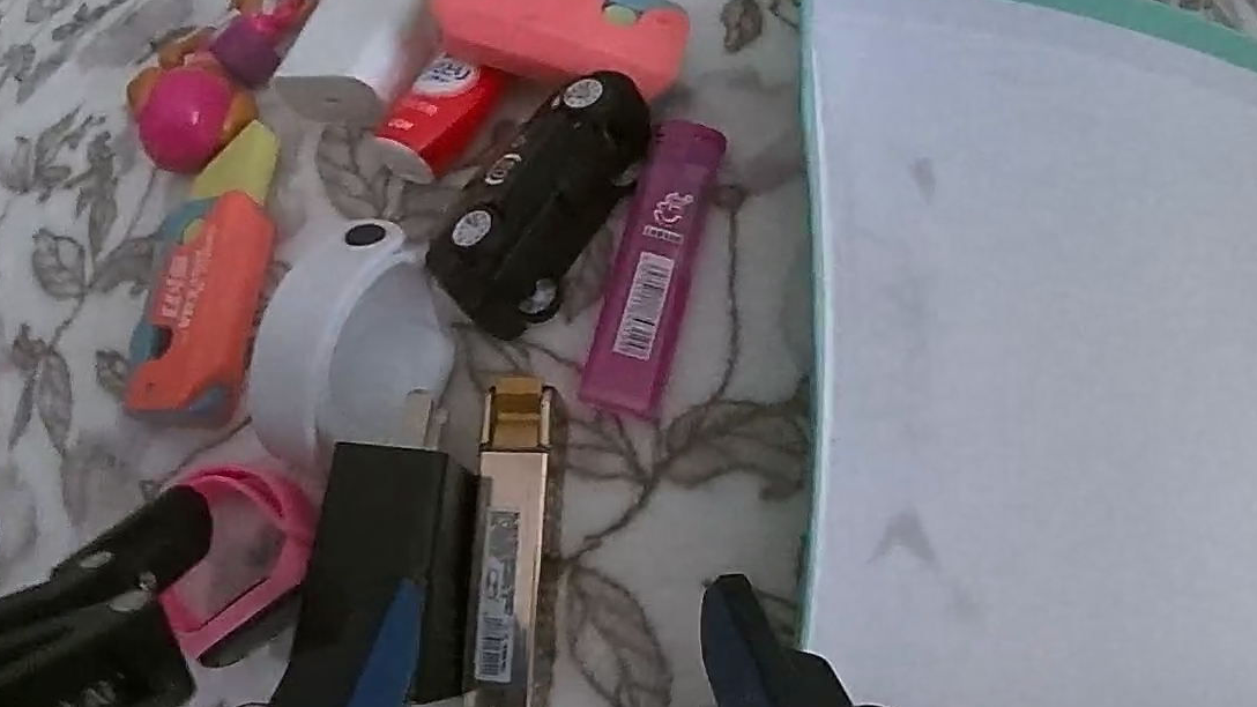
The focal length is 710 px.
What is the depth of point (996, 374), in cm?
15.0
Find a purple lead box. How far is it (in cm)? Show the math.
Position in the image: (657, 270)
Edge pixels: (617, 256), (691, 277)
Size in the image = sqrt((691 - 617)^2 + (277 - 256)^2) = 77 px
True size ≈ 1.9 cm
Depth = focal length * true size / size in the image = 710 * 1.9 / 77 = 17.5 cm
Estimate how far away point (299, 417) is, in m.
0.146
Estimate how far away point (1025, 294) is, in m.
0.153
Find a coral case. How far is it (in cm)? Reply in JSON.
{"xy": [553, 25], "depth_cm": 17.3}
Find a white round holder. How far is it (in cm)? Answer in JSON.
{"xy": [335, 337], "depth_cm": 14.4}
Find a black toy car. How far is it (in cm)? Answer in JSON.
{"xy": [543, 198], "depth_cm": 16.4}
